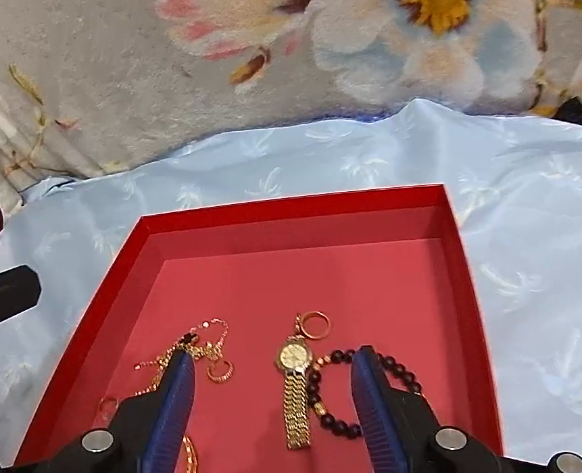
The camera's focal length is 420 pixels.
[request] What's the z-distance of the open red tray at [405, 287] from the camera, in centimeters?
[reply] 27.8 centimeters
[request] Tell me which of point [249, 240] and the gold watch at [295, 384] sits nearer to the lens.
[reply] the gold watch at [295, 384]
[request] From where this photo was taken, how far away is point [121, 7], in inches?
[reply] 13.8 inches
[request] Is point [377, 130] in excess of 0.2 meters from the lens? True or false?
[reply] true
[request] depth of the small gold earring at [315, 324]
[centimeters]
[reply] 27.1 centimeters
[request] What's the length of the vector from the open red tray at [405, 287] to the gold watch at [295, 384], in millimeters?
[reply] 102 millimeters
